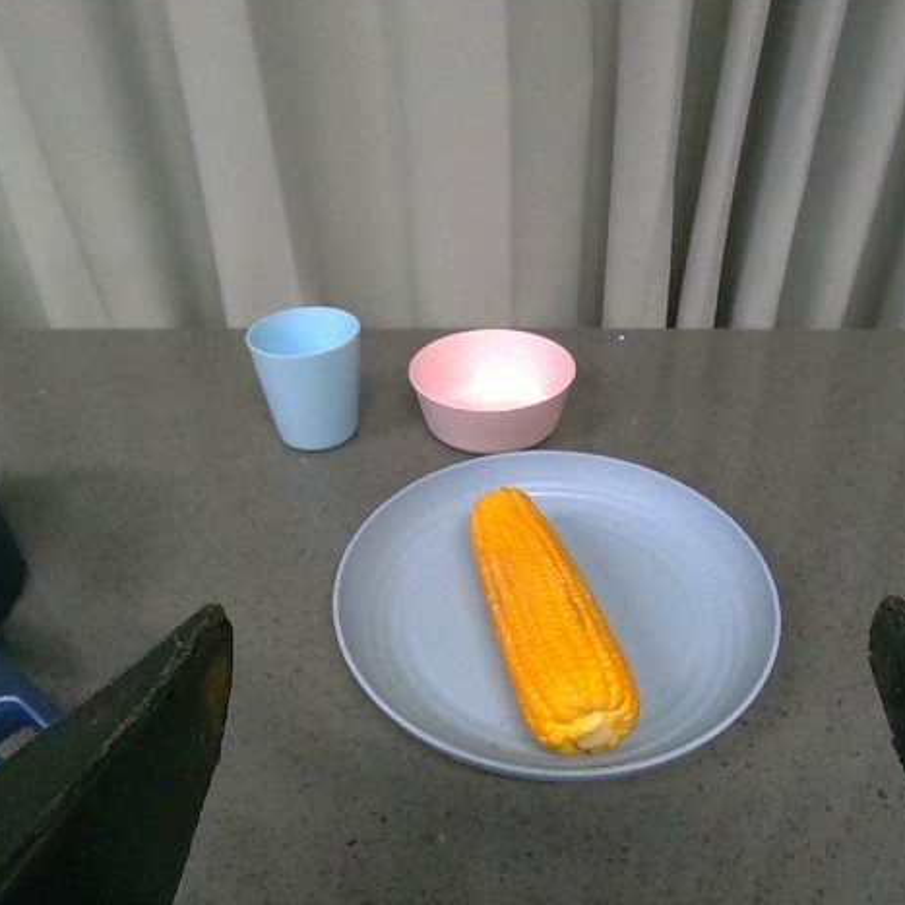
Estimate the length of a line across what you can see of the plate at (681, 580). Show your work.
Actual size ≈ 22.0 cm
Opposite edges: (334, 616), (780, 616)
Size in the image = 780 - 334 = 446 px
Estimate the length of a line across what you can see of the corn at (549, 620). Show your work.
Actual size ≈ 5.0 cm
Opposite edges: (498, 641), (595, 602)
Size in the image = sqrt((595 - 498)^2 + (641 - 602)^2) = 105 px
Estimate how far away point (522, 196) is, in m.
0.66
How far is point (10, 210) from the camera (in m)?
0.69
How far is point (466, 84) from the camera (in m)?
0.60
